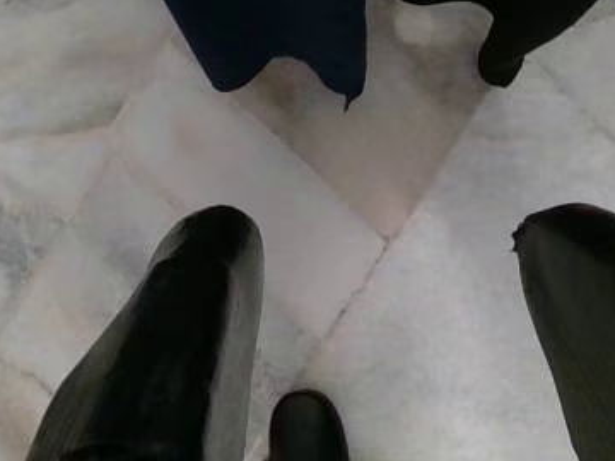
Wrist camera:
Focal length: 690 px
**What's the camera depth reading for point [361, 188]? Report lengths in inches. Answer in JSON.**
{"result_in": 27.2}

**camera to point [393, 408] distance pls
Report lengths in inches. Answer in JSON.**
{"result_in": 26.1}

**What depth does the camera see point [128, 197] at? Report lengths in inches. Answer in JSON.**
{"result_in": 28.4}

